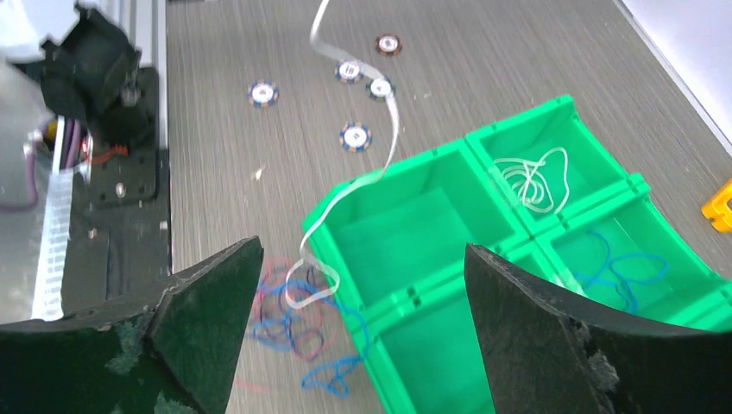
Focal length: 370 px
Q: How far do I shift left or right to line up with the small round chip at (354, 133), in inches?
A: I'd say 0.6 inches left.
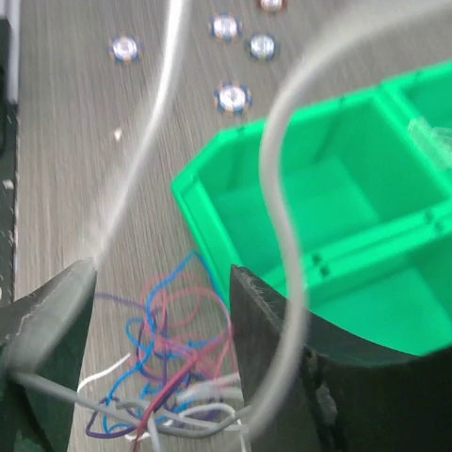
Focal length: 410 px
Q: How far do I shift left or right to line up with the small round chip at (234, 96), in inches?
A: I'd say 2.8 inches right.
